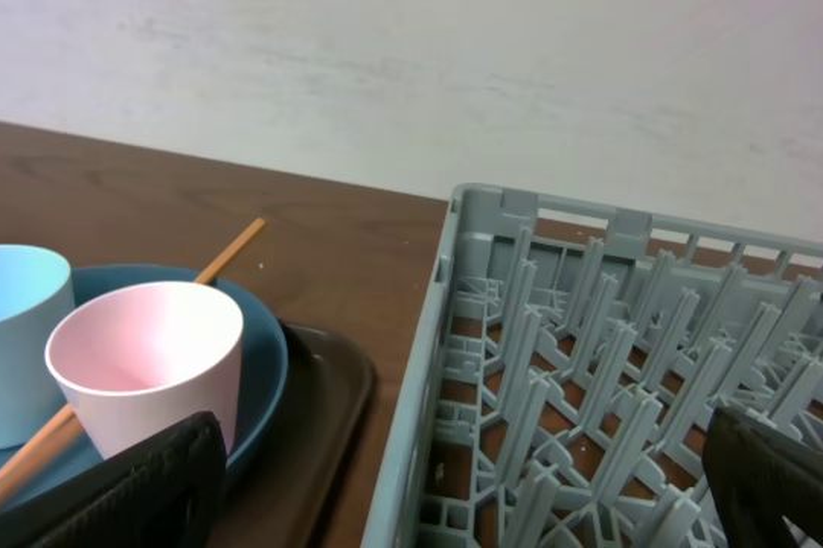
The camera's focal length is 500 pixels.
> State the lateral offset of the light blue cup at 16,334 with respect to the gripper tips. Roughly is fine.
Left 0.19 metres.
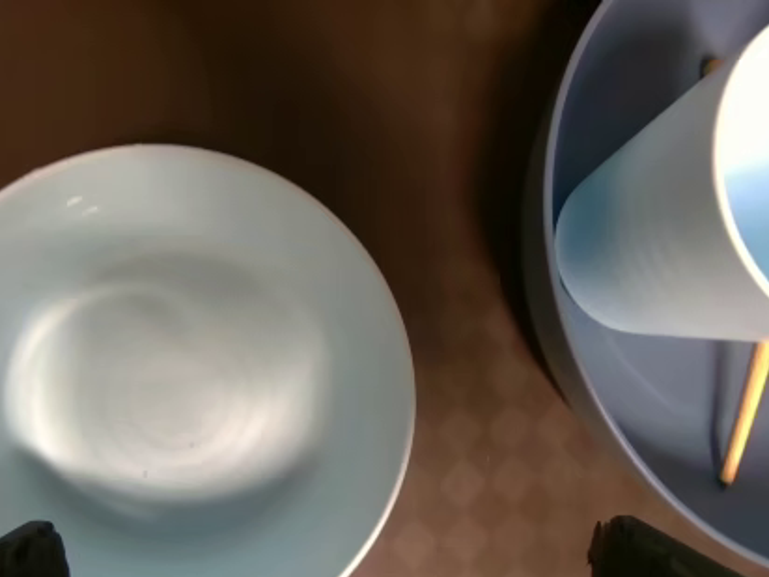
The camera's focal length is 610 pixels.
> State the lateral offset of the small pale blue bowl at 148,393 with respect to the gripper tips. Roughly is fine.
Left 0.05 metres.
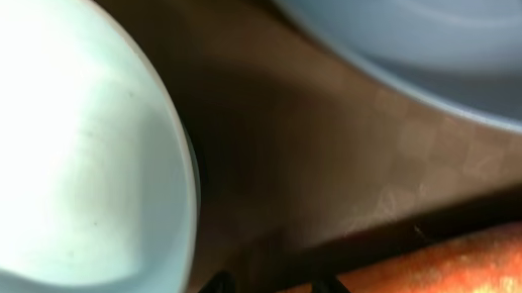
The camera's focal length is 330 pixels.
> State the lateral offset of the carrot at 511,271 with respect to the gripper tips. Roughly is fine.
Right 0.07 metres.
